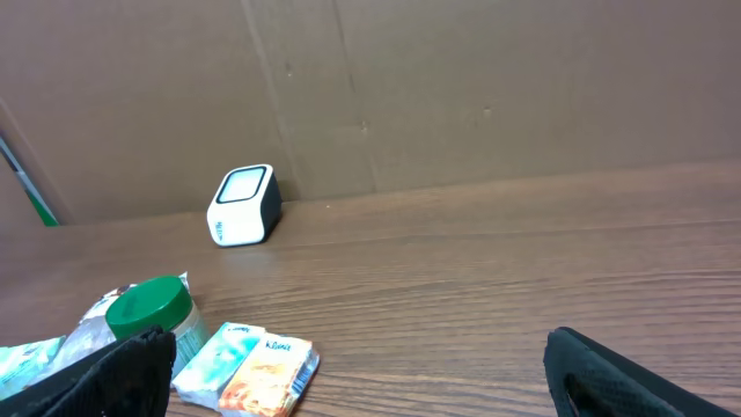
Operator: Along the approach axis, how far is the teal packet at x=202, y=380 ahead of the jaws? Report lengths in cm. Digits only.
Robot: 14.8
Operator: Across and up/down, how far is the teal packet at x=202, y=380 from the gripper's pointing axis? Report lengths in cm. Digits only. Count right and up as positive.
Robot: [-13.7, -18.7]
